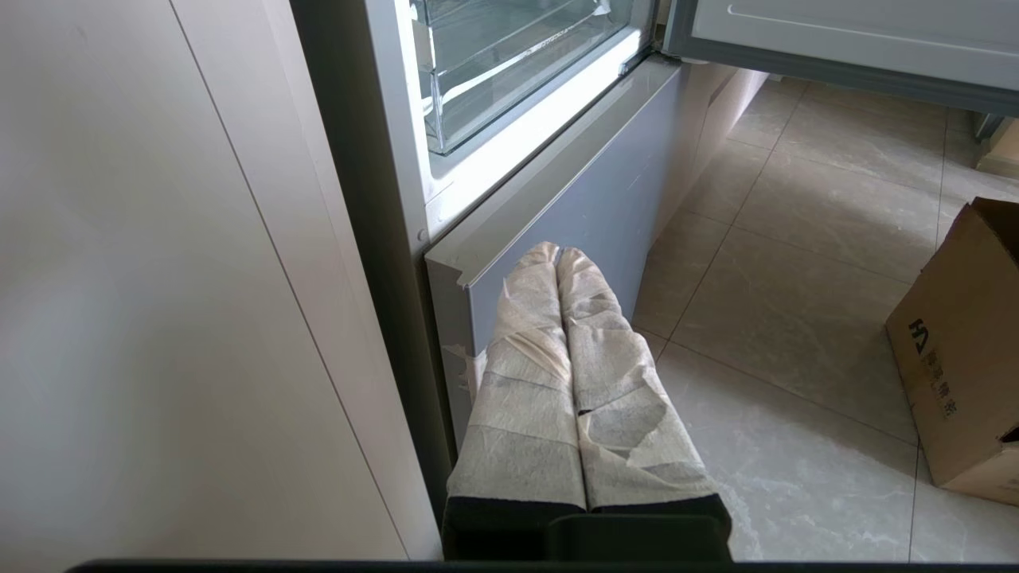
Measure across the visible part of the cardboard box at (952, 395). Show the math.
Physical size ≈ 60.5 cm
Endpoints: (952, 225), (952, 489)
Apparent size = 489 - 225 = 264 px
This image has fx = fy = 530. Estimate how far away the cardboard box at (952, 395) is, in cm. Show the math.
Depth = focal length * physical size / apparent size = 530 * 60.5 / 264 = 121.5 cm
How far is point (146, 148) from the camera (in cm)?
26.4
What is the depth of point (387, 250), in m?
0.467
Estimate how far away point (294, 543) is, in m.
0.527
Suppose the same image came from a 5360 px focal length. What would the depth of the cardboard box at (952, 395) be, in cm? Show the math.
Depth = focal length * physical size / apparent size = 5360 * 60.5 / 264 = 1228.3 cm
